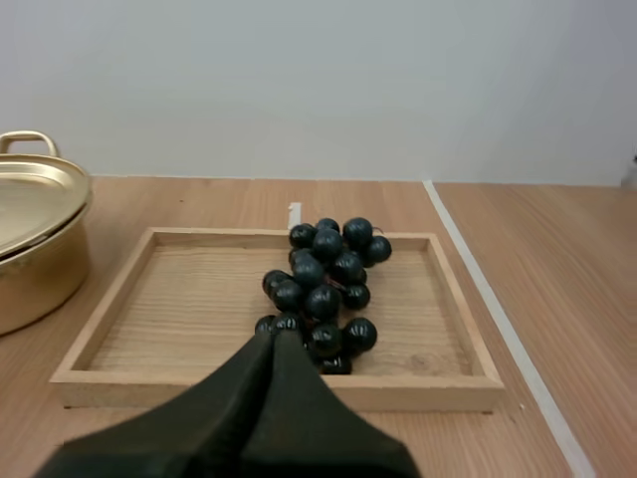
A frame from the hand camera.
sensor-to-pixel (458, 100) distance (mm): 438
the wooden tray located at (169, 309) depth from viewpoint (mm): 287
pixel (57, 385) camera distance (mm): 220
